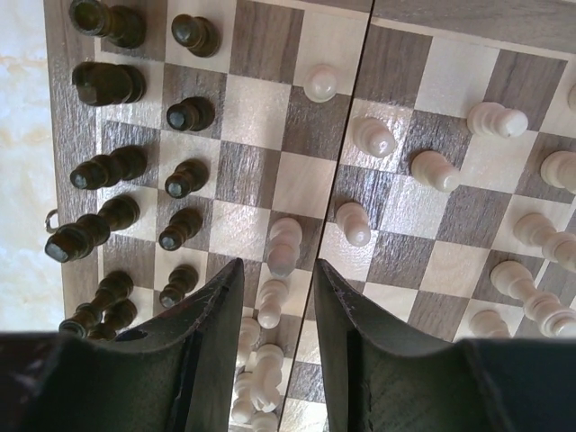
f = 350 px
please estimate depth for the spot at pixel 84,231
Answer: 14.4 cm
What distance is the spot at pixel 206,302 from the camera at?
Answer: 9.5 cm
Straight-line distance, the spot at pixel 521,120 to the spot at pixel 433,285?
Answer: 9.5 cm
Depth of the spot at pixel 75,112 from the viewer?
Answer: 17.2 cm
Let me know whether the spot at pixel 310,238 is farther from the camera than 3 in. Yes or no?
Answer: Yes
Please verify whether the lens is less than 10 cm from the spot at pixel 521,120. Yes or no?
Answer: No
